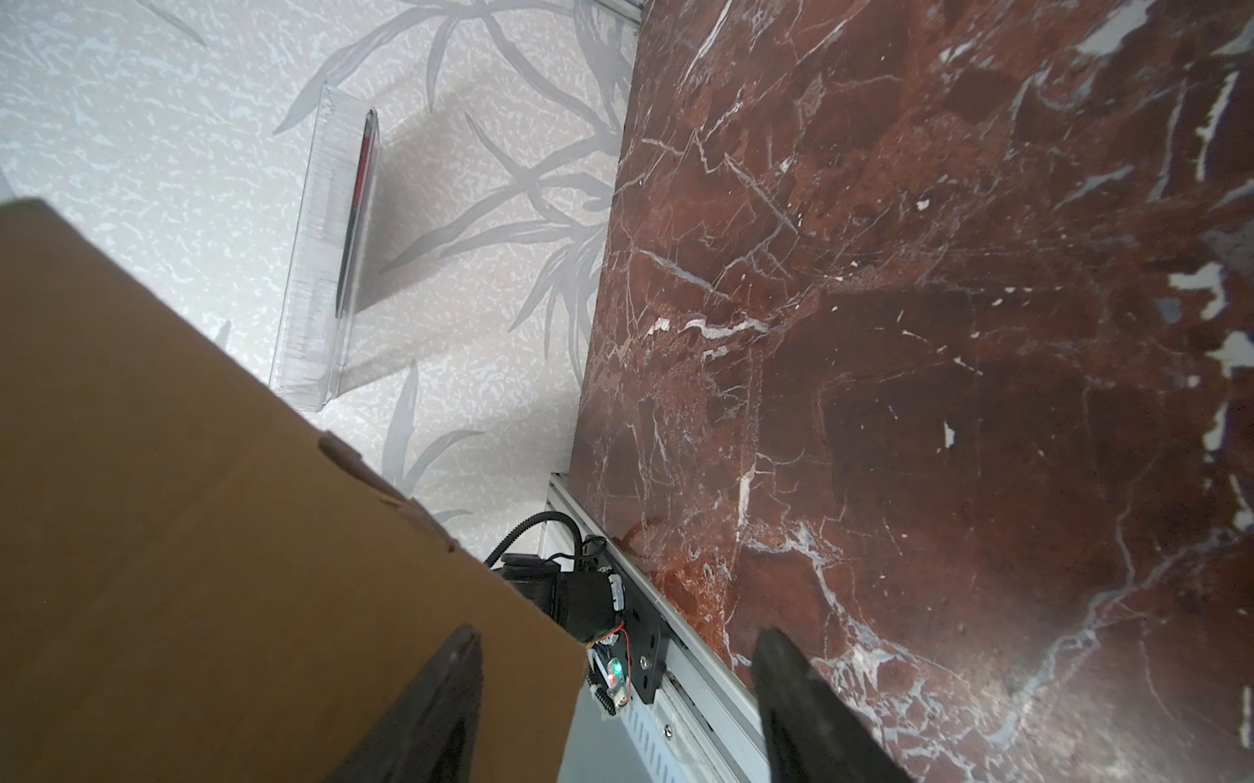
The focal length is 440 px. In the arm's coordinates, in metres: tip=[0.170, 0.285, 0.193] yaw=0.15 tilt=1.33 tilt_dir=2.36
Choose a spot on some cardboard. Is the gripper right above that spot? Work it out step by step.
Cardboard: pixel (211, 610)
Spot straight below the gripper: (1071, 629)
Error right in the picture: about 0.003 m
Error up in the picture: about 0.007 m
Picture right, in the arm's axes = (cos(yaw), sin(yaw)) = (cos(0.15), sin(0.15)) = (0.989, 0.149)
Picture up, in the arm's axes = (-sin(yaw), cos(yaw)) = (-0.149, 0.989)
Move = error right * picture right + error up * picture up = 0.003 * (0.989, 0.149) + 0.007 * (-0.149, 0.989) = (0.002, 0.007) m
Target = tip + move = (0.170, 0.285) + (0.002, 0.007) = (0.172, 0.292) m
Length of the move = sqrt(0.002^2 + 0.007^2) = 0.007 m
Lined up (within 0.02 m)? 0.007 < 0.02, so yes
